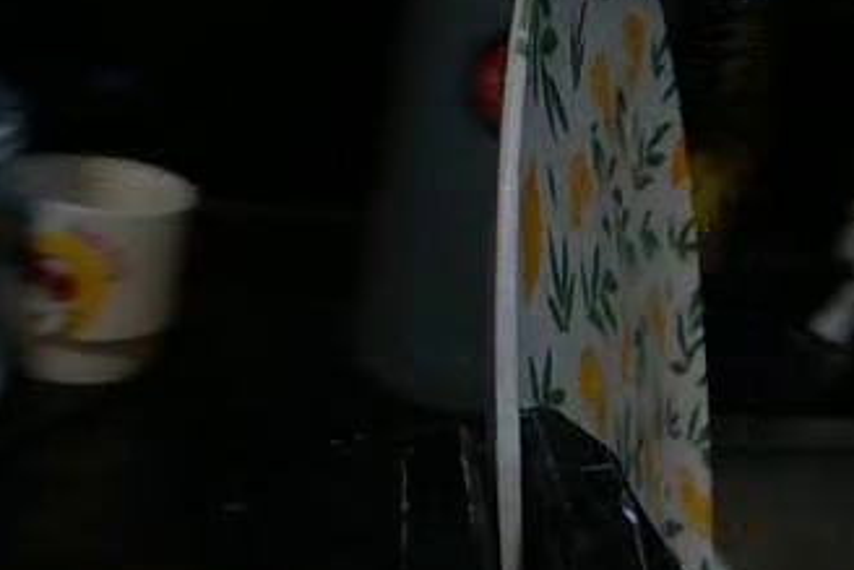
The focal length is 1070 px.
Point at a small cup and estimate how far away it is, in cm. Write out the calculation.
Position in the image: (89, 266)
Edges: (27, 259), (178, 286)
Span in pixels = sqrt((178 - 27)^2 + (286 - 259)^2) = 153 px
True span: about 6.2 cm
Depth = focal length * true span / span in pixels = 1070 * 6.2 / 153 = 43.4 cm
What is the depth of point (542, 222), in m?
0.15
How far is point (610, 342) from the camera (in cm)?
18.3
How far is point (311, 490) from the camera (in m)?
0.41
